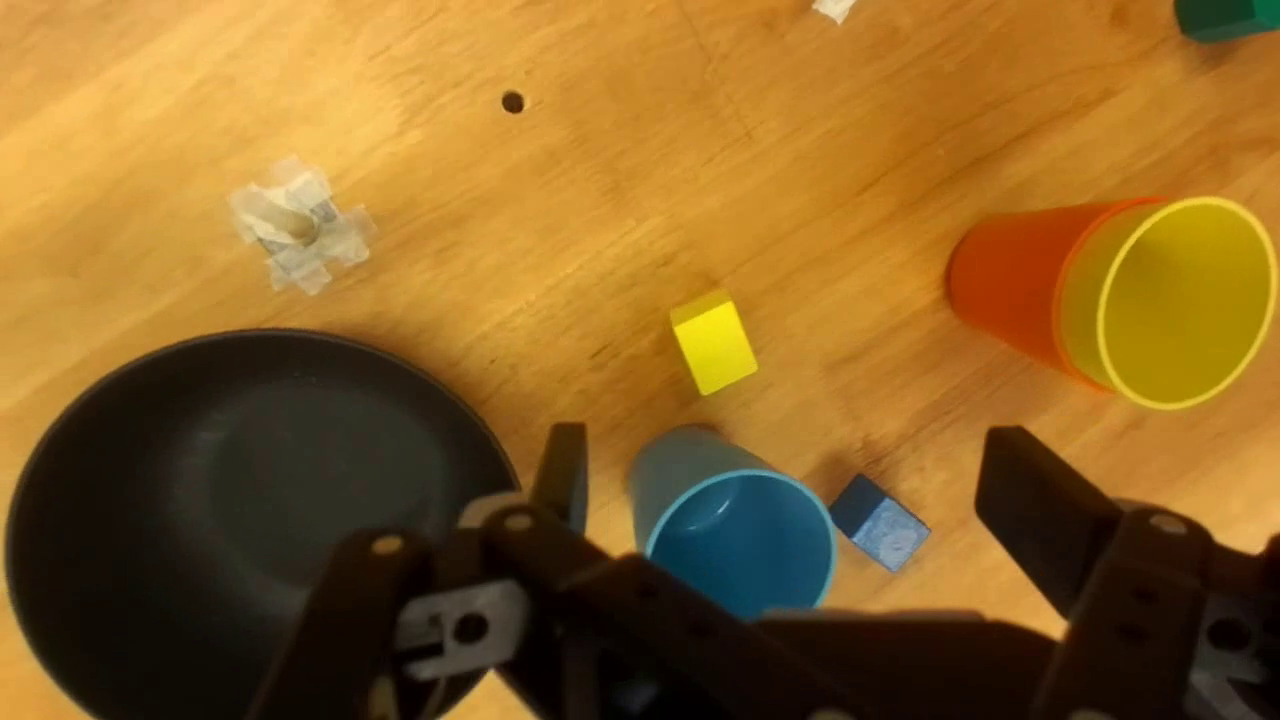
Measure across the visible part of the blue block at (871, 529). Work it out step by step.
Physical size ≈ 2.8 cm
Edges: (858, 546), (895, 501)
Apparent size = √((895 - 858)² + (546 - 501)²) = 58 px
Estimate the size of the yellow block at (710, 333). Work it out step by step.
Physical size ≈ 3.9 cm
Edges: (696, 300), (731, 383)
Apparent size = √((731 - 696)² + (383 - 300)²) = 90 px
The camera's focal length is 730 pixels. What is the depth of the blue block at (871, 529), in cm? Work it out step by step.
Depth = focal length · physical size / apparent size = 730 · 2.8 / 58 = 35.2 cm
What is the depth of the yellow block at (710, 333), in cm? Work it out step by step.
Depth = focal length · physical size / apparent size = 730 · 3.9 / 90 = 31.6 cm
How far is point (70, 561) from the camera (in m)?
0.259
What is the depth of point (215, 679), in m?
0.294
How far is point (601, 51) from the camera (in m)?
0.304
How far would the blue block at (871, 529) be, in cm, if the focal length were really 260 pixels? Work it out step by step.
Depth = focal length · physical size / apparent size = 260 · 2.8 / 58 = 12.6 cm
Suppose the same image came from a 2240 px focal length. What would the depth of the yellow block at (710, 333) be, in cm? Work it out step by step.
Depth = focal length · physical size / apparent size = 2240 · 3.9 / 90 = 97.1 cm
